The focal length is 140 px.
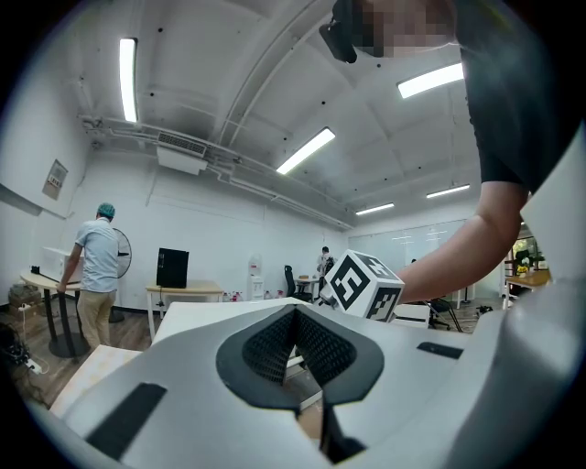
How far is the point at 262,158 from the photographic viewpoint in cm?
306.5

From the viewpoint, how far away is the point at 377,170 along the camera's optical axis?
318.1 cm

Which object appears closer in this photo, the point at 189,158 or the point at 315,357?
the point at 315,357

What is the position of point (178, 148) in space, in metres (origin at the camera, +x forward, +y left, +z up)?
(1.703, 1.929, 1.467)

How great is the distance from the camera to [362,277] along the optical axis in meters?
0.14

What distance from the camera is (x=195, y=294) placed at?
1.55 meters

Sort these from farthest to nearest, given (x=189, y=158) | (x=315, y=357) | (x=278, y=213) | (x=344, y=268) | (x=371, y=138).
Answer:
1. (x=278, y=213)
2. (x=371, y=138)
3. (x=189, y=158)
4. (x=344, y=268)
5. (x=315, y=357)

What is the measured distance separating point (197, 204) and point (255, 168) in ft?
4.96

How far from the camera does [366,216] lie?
5033 millimetres

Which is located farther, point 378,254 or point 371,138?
point 378,254

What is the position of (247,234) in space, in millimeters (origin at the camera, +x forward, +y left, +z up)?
(3167, 1057, 15)

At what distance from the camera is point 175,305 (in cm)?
28.2

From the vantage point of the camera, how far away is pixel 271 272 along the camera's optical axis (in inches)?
132.65

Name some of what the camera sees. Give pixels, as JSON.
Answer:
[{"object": "person", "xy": [92, 265]}]

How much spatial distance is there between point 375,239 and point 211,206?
5167 mm

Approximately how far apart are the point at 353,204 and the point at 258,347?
5631mm

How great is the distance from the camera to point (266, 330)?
0.07 metres

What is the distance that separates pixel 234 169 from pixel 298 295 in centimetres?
332.8
